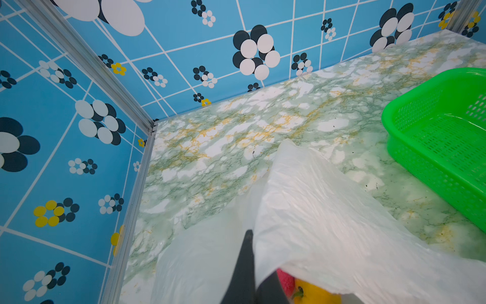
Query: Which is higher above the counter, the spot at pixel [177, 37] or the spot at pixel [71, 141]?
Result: the spot at pixel [177, 37]
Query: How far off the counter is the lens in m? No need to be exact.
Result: around 0.37 meters
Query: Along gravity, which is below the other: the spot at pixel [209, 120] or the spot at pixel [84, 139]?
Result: the spot at pixel [209, 120]
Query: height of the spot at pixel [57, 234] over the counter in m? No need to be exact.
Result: around 0.09 meters
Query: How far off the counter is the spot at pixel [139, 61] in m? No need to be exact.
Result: around 0.18 meters
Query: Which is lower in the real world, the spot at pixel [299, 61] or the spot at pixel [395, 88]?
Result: the spot at pixel [395, 88]
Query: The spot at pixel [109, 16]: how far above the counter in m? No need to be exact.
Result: around 0.30 meters
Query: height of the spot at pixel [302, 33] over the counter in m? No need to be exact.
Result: around 0.12 meters
